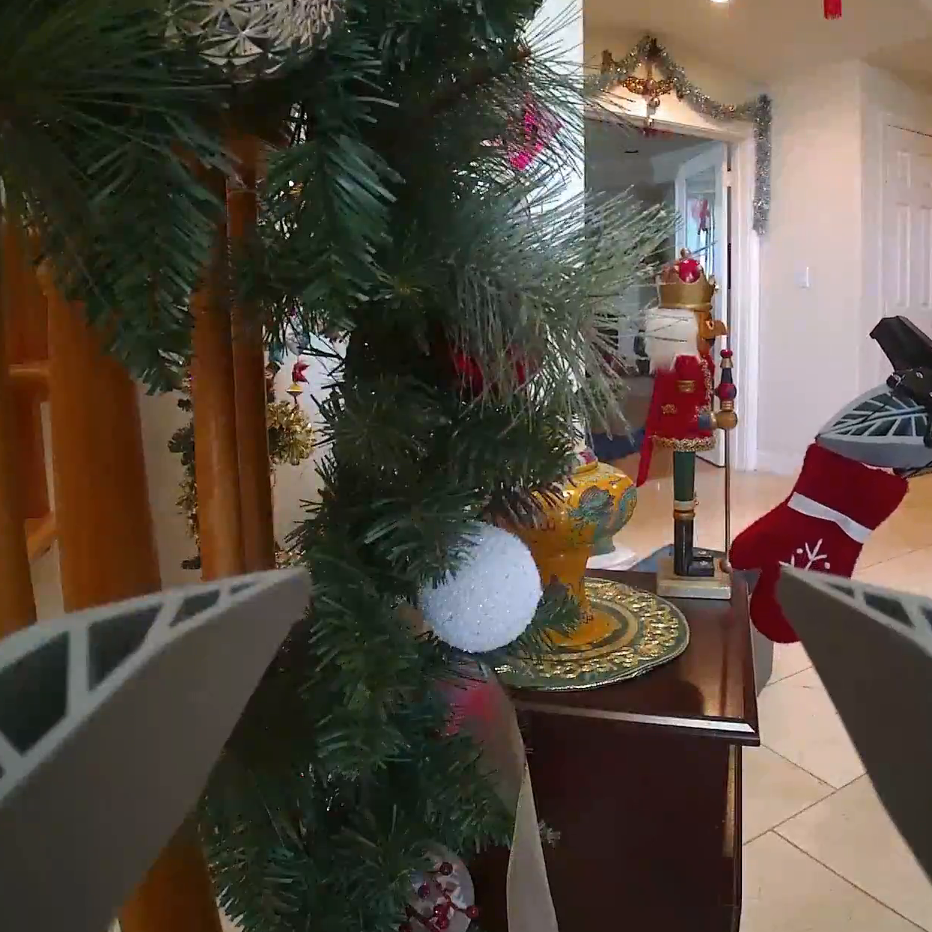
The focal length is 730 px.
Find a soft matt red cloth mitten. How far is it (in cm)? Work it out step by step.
Pixel: (812, 534)
Opposite edges: (750, 610), (867, 465)
Size in the image = √((867 - 750)² + (610 - 465)²) = 186 px
Real size ≈ 11.0 cm
Distance = focal length · real size / size in the image = 730 · 11.0 / 186 = 43.2 cm
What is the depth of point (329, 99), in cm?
28.4
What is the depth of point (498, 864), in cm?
42.8
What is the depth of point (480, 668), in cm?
42.6
